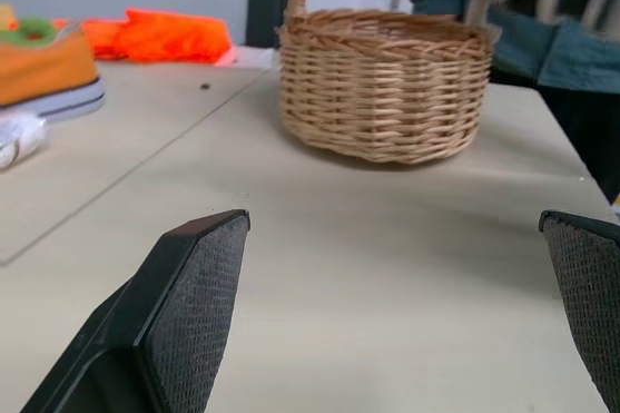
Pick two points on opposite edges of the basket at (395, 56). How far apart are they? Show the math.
Actual size ~ 19.0 cm
Edge pixels: (279, 29), (488, 78)
Size in the image = sqrt((488 - 279)**2 + (78 - 29)**2) = 215 px
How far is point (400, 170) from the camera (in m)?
0.377
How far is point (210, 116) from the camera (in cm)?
44.1
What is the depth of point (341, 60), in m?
0.341
